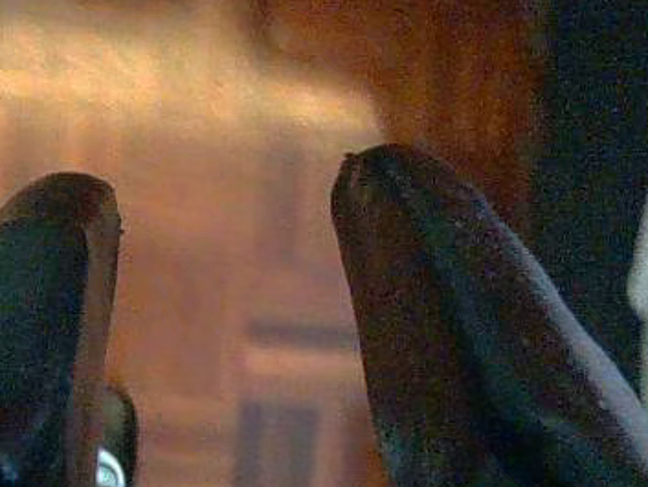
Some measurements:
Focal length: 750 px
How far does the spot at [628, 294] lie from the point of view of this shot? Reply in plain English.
From where the picture was taken, the spot at [628, 294] is about 0.552 m away.

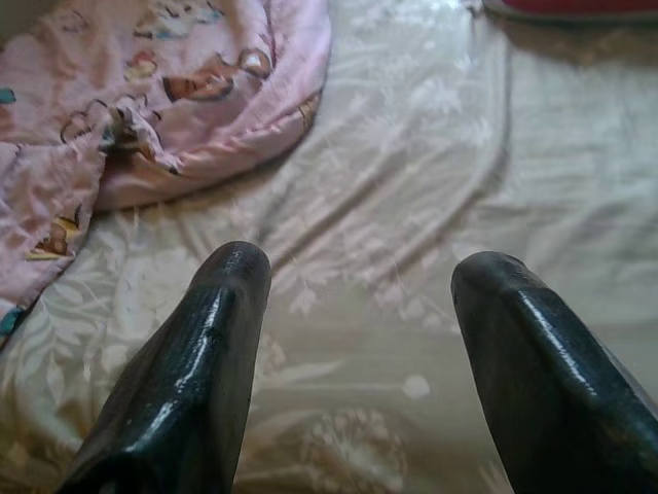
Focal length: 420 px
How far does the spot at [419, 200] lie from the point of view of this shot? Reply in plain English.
From where the picture was taken, the spot at [419, 200] is about 0.480 m away.

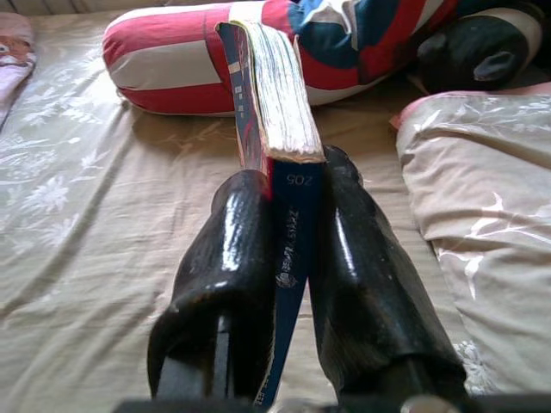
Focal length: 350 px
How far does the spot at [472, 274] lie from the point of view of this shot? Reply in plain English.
From where the picture was taken, the spot at [472, 274] is about 0.376 m away.

